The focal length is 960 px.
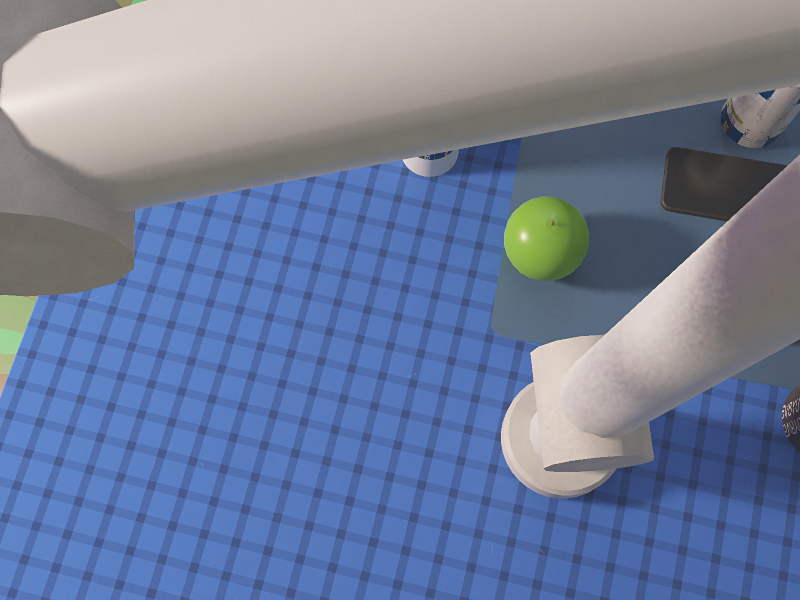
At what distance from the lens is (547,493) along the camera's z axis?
87.1 centimetres

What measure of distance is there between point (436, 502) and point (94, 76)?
0.67 metres

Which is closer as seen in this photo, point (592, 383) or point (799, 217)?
point (799, 217)

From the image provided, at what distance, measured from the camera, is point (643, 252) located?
0.96 meters

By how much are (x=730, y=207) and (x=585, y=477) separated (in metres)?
0.32

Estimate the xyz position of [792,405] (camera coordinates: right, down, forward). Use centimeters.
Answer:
(36.1, 9.7, 88.4)

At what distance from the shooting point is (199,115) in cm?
27.7

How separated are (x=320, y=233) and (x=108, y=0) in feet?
2.08

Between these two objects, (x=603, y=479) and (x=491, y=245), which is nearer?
(x=603, y=479)

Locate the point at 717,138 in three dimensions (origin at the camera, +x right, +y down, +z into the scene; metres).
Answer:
(0.330, -0.168, 1.000)

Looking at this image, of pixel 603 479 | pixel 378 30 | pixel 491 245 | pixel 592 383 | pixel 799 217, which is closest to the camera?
pixel 378 30

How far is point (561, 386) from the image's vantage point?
0.72m

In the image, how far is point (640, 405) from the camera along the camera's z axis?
1.973 feet

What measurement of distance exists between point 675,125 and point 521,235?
23.7cm

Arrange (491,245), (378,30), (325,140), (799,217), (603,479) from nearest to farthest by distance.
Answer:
(378,30) < (325,140) < (799,217) < (603,479) < (491,245)

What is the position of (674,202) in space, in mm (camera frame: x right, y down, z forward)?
(277, -98, 970)

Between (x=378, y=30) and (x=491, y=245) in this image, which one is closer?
(x=378, y=30)

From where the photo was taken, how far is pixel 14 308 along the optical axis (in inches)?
71.69

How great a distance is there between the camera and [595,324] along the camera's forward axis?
0.94m

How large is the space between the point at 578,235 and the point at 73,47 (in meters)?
0.66

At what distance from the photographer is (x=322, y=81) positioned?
25.8 cm

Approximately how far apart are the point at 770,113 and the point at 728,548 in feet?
1.35

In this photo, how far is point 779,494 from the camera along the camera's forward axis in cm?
89.2
